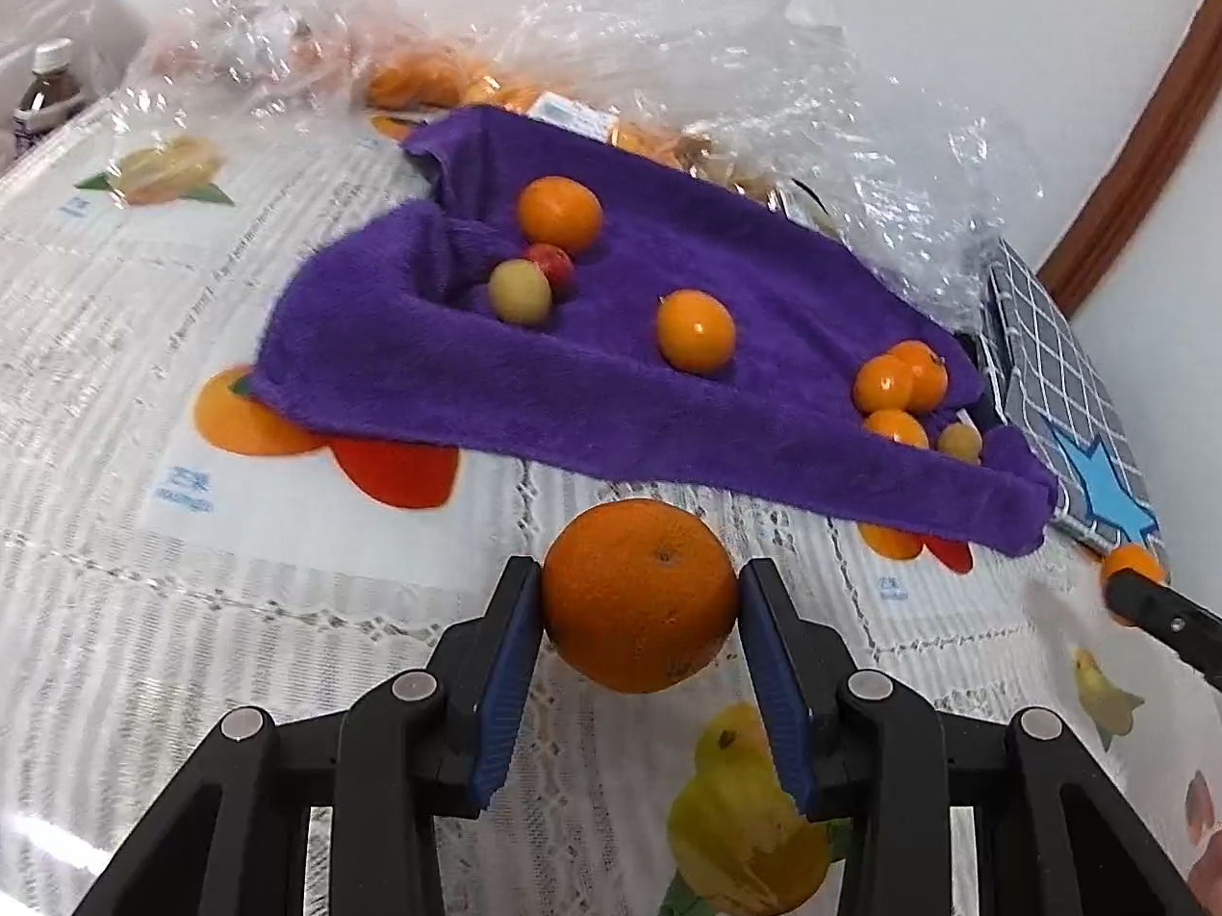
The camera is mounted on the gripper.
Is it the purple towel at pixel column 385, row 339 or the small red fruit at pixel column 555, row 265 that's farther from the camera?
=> the small red fruit
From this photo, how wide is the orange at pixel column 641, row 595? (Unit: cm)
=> 3.8 cm
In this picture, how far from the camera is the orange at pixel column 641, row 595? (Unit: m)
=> 0.105 m
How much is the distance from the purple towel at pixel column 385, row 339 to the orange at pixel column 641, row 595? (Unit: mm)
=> 102 mm
